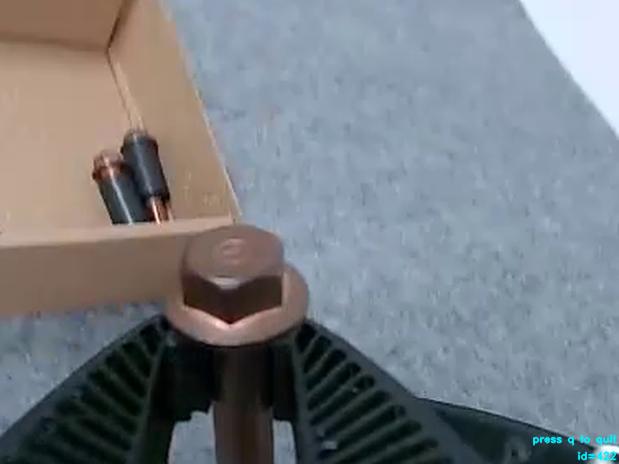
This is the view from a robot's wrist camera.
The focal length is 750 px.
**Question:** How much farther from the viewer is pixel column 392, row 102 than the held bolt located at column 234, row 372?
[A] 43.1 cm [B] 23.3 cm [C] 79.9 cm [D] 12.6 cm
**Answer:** [A] 43.1 cm

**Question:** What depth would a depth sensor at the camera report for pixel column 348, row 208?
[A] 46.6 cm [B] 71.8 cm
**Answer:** [A] 46.6 cm

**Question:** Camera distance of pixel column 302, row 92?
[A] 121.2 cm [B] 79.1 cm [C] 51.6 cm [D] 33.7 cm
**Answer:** [C] 51.6 cm

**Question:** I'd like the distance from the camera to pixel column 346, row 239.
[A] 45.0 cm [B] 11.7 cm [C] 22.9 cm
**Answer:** [A] 45.0 cm

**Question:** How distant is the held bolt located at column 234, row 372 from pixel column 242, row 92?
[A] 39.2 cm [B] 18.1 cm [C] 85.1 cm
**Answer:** [A] 39.2 cm

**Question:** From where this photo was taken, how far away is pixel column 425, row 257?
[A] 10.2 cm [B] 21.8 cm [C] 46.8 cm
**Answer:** [C] 46.8 cm

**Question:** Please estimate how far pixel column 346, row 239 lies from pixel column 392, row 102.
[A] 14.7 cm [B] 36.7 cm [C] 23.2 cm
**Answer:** [A] 14.7 cm

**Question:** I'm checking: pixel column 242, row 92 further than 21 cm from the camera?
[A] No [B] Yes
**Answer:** [B] Yes

